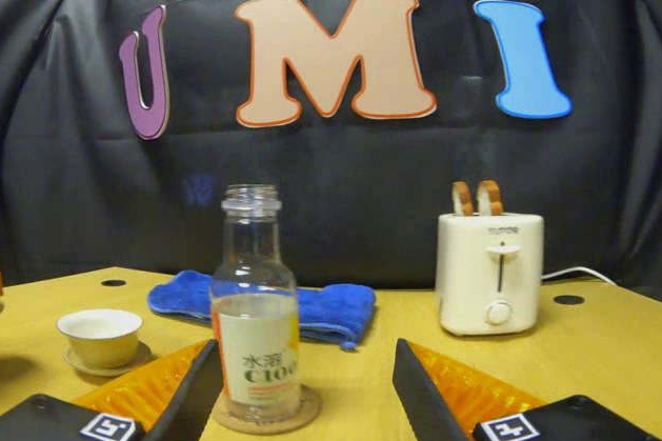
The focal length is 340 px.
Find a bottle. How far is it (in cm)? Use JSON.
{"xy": [257, 309], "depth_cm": 20.3}
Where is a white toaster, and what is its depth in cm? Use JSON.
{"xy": [490, 274], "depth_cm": 34.7}
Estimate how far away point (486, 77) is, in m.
0.54
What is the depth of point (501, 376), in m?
0.25
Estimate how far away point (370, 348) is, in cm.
35.7
